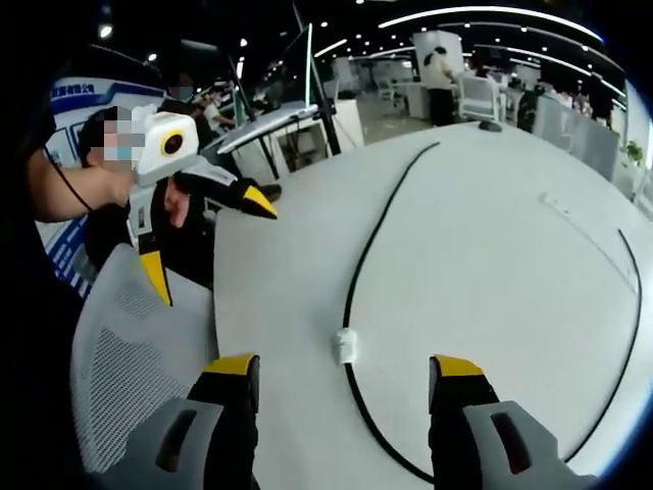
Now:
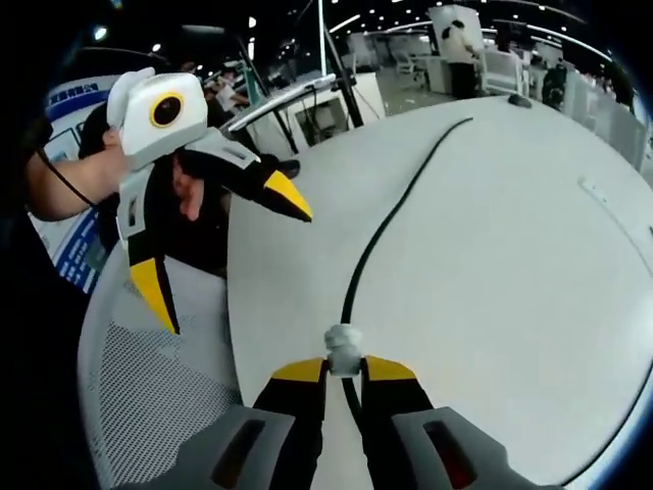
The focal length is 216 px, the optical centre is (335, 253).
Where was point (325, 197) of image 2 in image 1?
[304, 218]
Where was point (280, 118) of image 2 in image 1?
[263, 142]
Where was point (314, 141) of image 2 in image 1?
[294, 165]
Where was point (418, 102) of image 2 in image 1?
[397, 128]
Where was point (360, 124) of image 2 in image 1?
[338, 151]
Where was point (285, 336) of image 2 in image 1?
[267, 336]
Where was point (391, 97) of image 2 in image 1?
[371, 123]
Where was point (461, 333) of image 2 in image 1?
[422, 327]
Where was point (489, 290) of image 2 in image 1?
[447, 292]
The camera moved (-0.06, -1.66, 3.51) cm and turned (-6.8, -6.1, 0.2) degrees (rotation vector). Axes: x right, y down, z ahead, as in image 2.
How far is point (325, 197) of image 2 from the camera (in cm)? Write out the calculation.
Same point in image 1: (304, 218)
Lens distortion: small
Corrected for the turn = (304, 218) rotated by (6.8, 6.1, -0.2) degrees = (327, 192)
Parallax in y = 192 - 197 = -5 px, too small to triangulate
Estimated depth ≈ 31.2 cm
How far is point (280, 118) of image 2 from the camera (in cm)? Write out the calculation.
Same point in image 1: (263, 142)
Lens distortion: too large to triangulate
Estimated depth ≈ 115.6 cm
